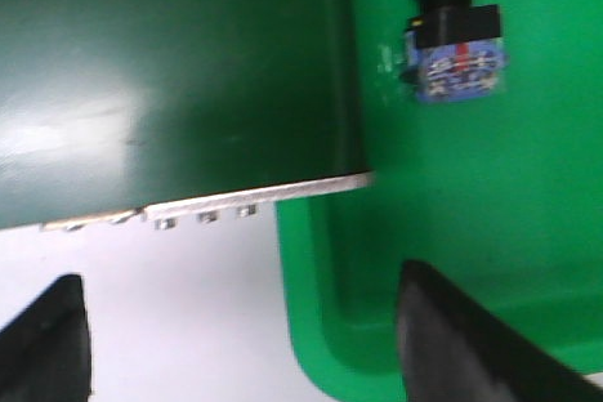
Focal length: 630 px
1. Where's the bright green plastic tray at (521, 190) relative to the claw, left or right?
Right, no doubt.
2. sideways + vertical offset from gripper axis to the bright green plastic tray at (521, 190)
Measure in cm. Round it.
Go 12 cm right and 5 cm down.
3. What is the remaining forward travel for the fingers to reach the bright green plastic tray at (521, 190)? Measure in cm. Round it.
It's 16 cm.
